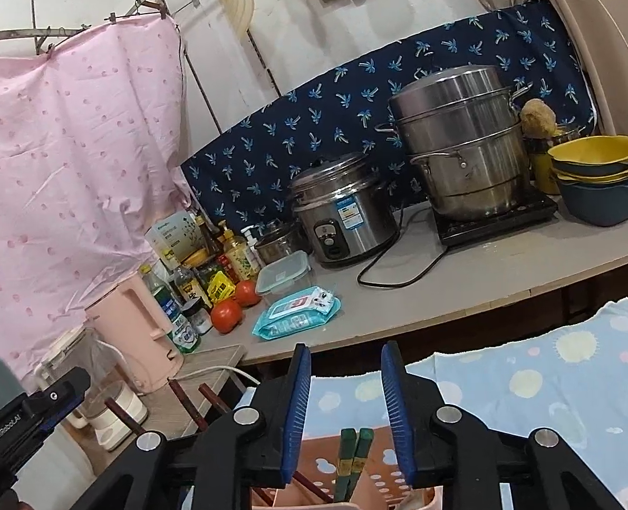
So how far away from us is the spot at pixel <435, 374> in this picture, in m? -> 0.409 m
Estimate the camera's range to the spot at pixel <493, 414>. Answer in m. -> 0.301 m
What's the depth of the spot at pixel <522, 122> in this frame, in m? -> 0.628 m
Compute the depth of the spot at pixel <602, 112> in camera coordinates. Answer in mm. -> 586 mm
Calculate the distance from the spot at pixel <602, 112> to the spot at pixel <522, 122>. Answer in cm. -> 32.6 cm
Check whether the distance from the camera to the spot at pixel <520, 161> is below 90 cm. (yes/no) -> yes
